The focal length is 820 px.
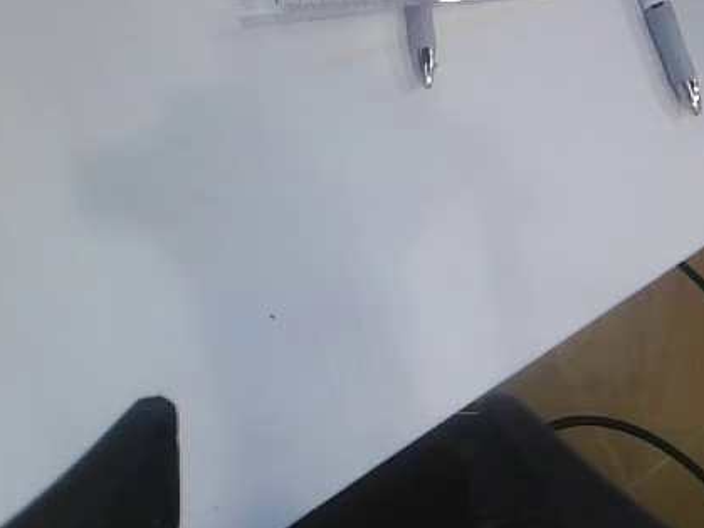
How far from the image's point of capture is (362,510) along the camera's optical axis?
31.9 centimetres

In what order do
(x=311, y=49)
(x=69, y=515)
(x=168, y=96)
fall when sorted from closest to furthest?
(x=69, y=515) < (x=168, y=96) < (x=311, y=49)

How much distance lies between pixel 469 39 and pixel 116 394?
215 mm

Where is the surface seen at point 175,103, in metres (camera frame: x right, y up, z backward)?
(-0.069, 0.063, -0.319)

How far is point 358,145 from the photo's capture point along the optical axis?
34.3cm

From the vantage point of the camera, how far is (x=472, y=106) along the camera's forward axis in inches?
14.36

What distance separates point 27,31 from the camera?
0.305 m

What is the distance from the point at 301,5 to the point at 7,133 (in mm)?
124

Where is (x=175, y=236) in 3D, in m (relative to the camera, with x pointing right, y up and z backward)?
(-0.067, 0.010, -0.310)

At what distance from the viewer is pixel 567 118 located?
14.98 inches

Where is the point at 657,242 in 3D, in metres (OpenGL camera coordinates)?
(0.139, 0.010, -0.385)

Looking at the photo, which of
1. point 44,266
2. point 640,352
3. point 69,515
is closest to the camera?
point 69,515

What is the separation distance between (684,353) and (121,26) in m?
0.402

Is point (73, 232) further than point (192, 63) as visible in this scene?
No

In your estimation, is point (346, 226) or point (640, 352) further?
point (640, 352)

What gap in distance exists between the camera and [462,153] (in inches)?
14.12

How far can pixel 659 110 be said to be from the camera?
1.310 feet

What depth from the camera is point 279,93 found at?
33.5cm

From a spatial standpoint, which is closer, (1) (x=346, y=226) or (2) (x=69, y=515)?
(2) (x=69, y=515)

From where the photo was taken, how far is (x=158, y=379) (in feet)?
0.981

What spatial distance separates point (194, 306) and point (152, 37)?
10.8 cm

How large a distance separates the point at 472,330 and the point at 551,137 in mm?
99

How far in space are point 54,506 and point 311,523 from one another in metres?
0.236
